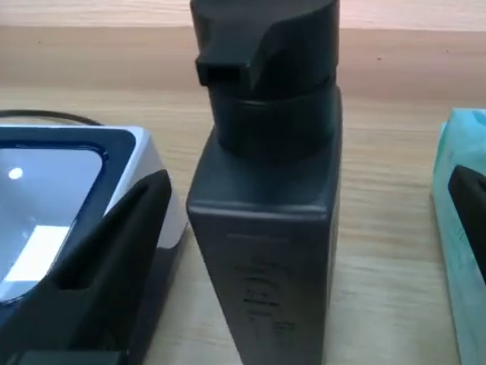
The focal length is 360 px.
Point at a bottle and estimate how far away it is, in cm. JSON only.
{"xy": [263, 195], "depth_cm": 8.9}
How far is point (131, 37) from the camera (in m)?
0.434
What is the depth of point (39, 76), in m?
0.372
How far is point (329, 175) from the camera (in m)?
0.092
